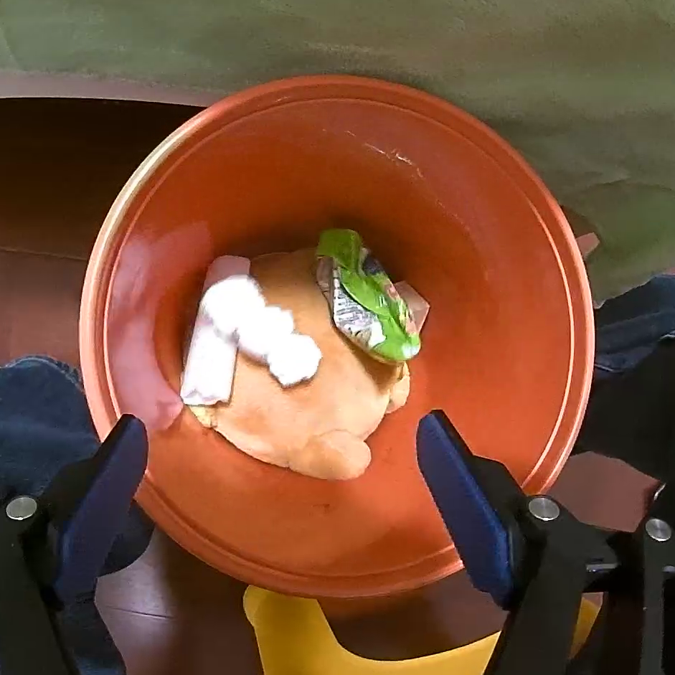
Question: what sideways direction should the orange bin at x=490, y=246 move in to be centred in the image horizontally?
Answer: left

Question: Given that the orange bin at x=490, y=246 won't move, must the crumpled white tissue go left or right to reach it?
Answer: right

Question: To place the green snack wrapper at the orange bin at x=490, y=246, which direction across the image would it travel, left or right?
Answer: right

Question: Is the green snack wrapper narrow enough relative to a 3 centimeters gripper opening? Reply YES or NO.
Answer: NO

